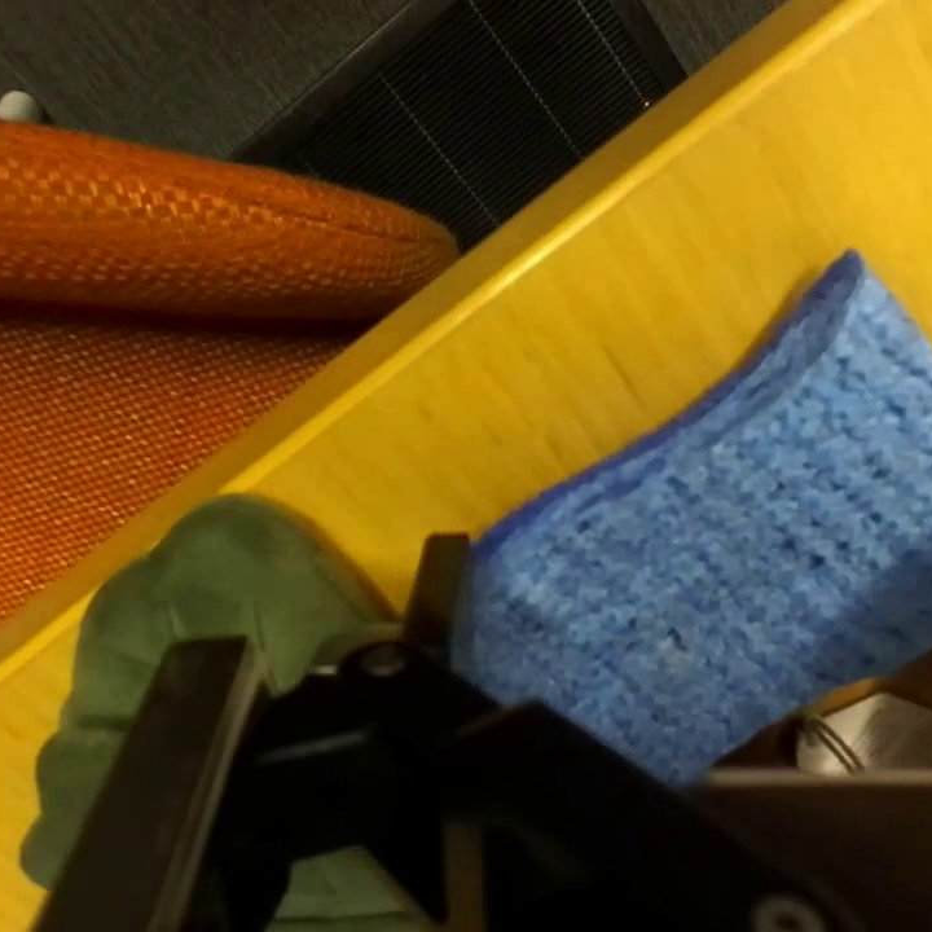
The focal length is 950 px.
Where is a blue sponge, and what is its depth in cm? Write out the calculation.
Position in the image: (728, 577)
Edge pixels: (647, 436), (839, 684)
Span in pixels = sqrt((839 - 647)^2 + (684 - 436)^2) = 314 px
Actual span: about 5.7 cm
Depth = focal length * actual span / span in pixels = 950 * 5.7 / 314 = 17.2 cm
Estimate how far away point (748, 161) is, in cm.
15.6
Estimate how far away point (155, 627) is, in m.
0.17
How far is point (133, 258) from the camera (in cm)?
25.8
